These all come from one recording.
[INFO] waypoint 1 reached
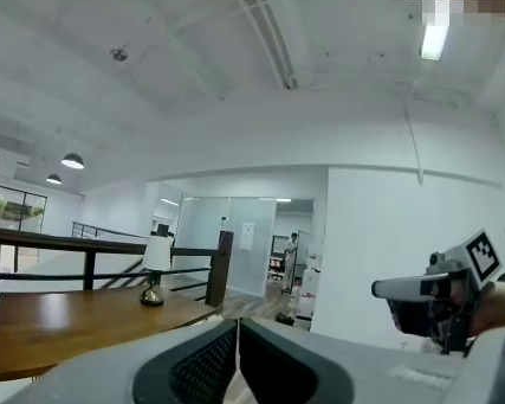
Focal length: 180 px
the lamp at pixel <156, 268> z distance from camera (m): 0.83
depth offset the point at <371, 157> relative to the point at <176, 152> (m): -1.28
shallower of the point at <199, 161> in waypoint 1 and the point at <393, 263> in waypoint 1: point at <393, 263> in waypoint 1
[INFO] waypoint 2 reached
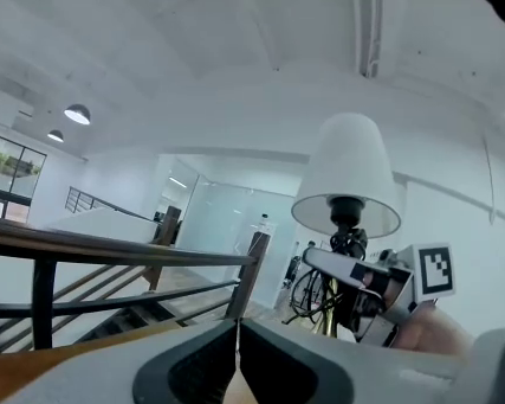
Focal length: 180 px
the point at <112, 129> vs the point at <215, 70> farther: point at <112, 129>
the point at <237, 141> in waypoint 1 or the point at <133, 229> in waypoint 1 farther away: point at <133, 229> in waypoint 1
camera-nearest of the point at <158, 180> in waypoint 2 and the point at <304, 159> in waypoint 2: point at <304, 159> in waypoint 2
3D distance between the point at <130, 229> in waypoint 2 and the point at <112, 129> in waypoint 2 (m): 3.79
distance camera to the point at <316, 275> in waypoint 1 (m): 2.89
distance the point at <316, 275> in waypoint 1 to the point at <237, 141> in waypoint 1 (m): 2.58
